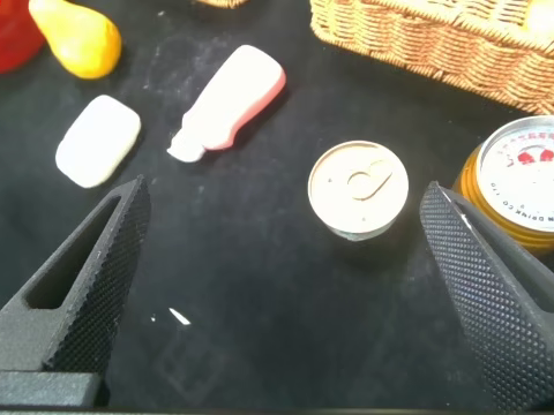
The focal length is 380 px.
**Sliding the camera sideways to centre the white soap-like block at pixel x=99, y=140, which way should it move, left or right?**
left

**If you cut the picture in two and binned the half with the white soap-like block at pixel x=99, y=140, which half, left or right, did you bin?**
left

